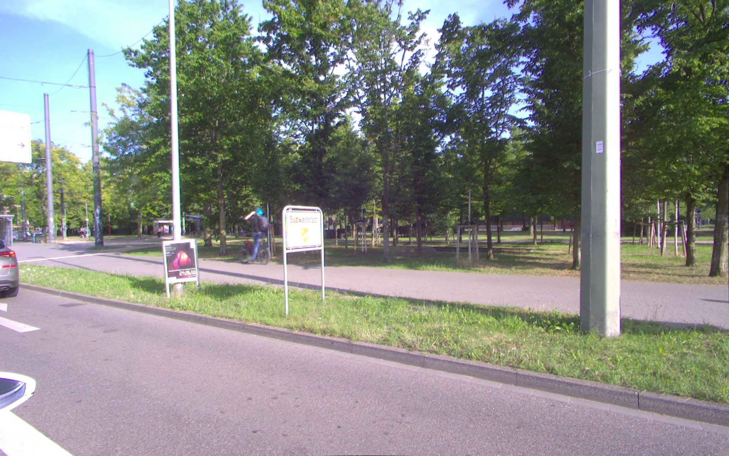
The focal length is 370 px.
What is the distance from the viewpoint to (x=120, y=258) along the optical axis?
16996mm

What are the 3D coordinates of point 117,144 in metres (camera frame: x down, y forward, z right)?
(-4.97, 21.35, -14.15)

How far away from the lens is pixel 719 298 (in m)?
6.35

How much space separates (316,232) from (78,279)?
8768 mm

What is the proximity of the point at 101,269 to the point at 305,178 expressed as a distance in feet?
25.5

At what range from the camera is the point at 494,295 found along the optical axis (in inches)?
281

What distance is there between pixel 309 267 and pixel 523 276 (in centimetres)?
633

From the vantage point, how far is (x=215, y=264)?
13577 millimetres

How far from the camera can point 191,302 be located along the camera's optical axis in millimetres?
7340

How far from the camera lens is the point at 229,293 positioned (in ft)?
26.2

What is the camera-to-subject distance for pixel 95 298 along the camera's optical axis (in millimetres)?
8559

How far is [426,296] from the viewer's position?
7.18m

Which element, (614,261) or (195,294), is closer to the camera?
(614,261)

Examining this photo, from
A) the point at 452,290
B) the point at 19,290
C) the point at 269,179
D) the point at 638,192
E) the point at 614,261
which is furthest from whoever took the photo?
the point at 269,179

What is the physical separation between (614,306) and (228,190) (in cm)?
1734

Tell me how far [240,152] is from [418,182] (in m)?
8.39

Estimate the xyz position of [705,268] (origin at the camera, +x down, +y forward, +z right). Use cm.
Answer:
(91, 1063, 970)

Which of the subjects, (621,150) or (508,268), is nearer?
(621,150)

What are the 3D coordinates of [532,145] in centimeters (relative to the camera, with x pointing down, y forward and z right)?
(-235, 1023, 460)

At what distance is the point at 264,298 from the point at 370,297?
6.91ft

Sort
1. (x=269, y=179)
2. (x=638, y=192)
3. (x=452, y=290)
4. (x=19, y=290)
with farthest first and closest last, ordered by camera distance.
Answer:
(x=269, y=179) > (x=19, y=290) > (x=638, y=192) > (x=452, y=290)

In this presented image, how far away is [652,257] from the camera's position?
46.9 feet

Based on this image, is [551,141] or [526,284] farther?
[551,141]
